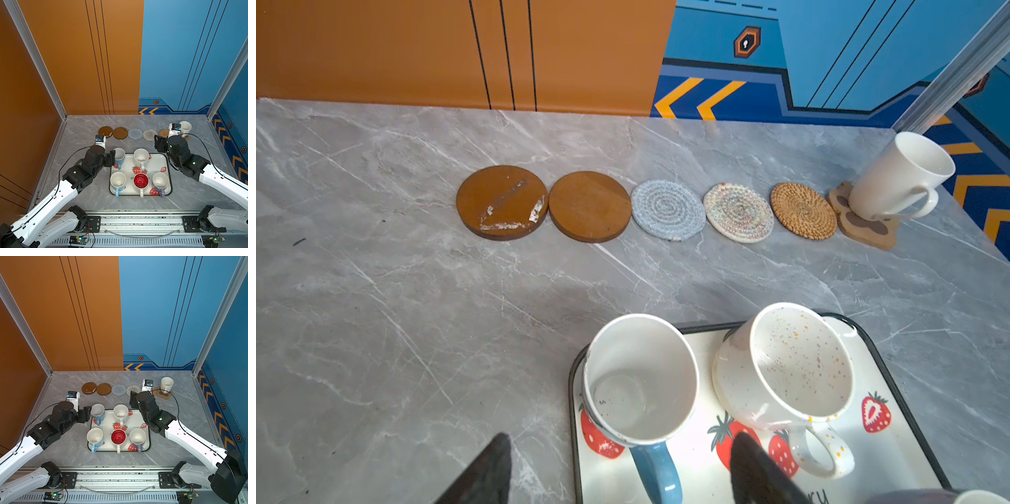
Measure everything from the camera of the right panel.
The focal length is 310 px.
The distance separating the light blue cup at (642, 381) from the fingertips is 21 centimetres.
